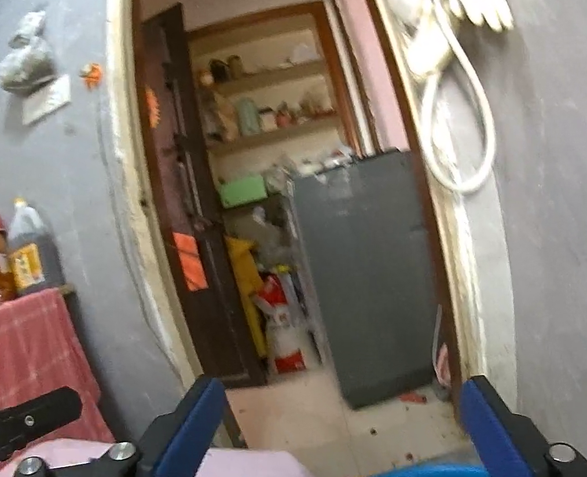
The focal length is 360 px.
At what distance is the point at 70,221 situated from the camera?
0.758 meters

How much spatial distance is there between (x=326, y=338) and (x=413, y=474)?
86.2 cm

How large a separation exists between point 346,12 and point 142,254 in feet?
5.411

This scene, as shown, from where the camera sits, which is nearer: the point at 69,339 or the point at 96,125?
the point at 69,339

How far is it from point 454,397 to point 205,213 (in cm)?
125.2

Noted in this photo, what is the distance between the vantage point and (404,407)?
1.089m

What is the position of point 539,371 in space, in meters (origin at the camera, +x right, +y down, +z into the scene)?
(0.573, 0.300, 0.647)

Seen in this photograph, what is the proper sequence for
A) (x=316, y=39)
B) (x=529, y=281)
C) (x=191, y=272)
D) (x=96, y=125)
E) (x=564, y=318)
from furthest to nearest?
1. (x=316, y=39)
2. (x=191, y=272)
3. (x=96, y=125)
4. (x=529, y=281)
5. (x=564, y=318)

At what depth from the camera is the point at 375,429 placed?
3.334 ft

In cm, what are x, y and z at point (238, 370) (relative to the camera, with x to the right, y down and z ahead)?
(-27.2, 61.4, 158.8)

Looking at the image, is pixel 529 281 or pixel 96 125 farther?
pixel 96 125

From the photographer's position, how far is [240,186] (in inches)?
73.20

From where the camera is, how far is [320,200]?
112.0cm

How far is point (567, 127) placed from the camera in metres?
0.443

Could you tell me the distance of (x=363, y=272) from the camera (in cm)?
113.9

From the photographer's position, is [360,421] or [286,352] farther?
[286,352]

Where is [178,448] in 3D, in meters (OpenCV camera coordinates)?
(-0.031, 0.051, 0.075)

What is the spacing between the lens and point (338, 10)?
5.763 ft

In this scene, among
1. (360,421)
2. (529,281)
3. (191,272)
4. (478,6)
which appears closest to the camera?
(478,6)

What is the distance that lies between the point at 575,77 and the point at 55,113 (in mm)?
1116

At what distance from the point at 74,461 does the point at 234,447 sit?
1.897ft

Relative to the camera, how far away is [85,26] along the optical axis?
734mm

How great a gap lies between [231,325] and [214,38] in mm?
1708
